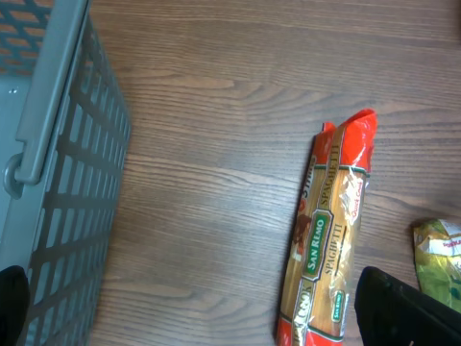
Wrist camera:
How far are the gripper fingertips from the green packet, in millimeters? Approximately 389 millimeters.
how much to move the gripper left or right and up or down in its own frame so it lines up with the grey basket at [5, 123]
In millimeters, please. Left 261 millimeters / down 58 millimeters.
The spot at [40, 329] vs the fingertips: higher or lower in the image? Lower.
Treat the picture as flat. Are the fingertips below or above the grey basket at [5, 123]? Below.
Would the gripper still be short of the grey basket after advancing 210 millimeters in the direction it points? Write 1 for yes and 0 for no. 1
